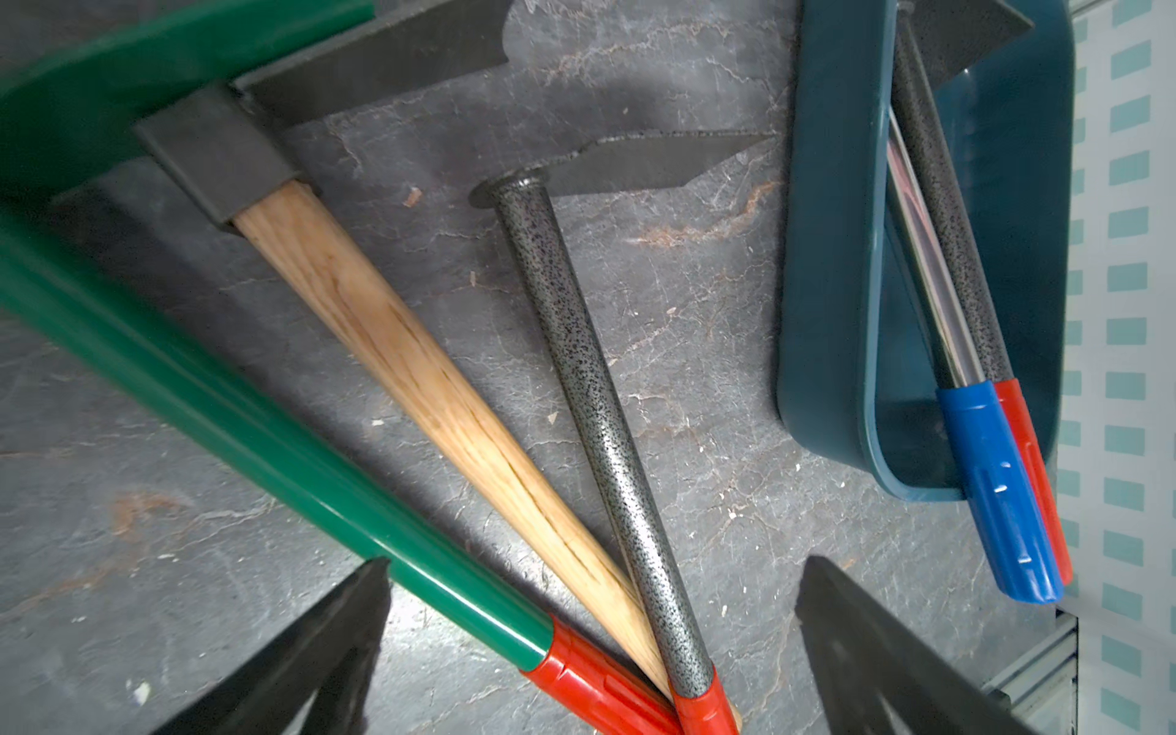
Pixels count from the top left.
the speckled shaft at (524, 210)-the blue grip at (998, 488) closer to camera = speckled shaft
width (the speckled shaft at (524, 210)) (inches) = 0.8
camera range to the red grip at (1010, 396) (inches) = 9.4
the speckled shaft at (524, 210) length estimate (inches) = 8.9
